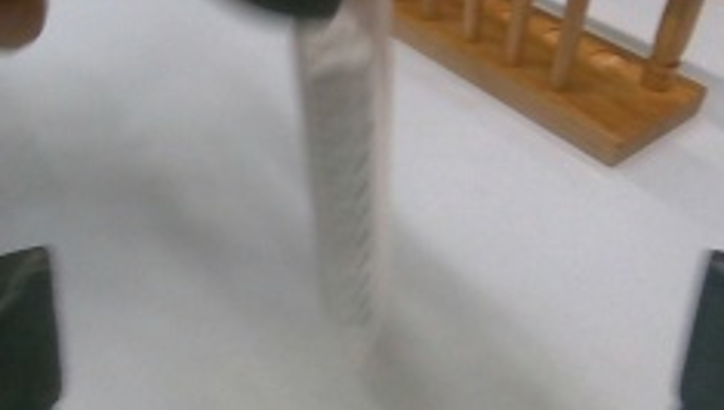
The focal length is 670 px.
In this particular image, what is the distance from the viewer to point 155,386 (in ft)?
0.75

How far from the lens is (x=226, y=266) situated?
0.890 ft

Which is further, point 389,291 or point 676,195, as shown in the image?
point 676,195

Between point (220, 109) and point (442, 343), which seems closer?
point (442, 343)

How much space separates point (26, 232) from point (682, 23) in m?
0.30

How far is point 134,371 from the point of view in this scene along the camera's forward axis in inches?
9.19

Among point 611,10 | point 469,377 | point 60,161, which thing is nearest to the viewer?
point 469,377

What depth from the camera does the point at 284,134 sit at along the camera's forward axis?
1.102 feet

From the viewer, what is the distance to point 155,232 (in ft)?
0.93

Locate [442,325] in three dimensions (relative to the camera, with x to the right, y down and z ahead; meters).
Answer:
(0.029, 0.045, 0.252)

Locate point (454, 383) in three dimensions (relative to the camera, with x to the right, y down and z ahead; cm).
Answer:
(3.2, 6.2, 23.4)

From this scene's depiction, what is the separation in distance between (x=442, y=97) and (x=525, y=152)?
0.188 feet

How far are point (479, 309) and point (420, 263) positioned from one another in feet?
0.10

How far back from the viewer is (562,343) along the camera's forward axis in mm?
247

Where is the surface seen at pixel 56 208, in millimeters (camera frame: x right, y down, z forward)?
(-140, 1, 295)

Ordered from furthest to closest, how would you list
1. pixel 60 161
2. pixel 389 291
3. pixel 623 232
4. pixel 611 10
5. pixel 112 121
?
pixel 611 10 > pixel 112 121 > pixel 60 161 > pixel 623 232 > pixel 389 291

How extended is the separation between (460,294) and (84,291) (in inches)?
5.90

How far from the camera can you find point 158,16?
42.3 cm

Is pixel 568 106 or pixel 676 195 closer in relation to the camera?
pixel 676 195

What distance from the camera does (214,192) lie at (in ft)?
1.00

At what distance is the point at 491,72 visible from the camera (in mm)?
353

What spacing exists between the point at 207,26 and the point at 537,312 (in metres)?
0.27

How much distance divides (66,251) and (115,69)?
143 millimetres
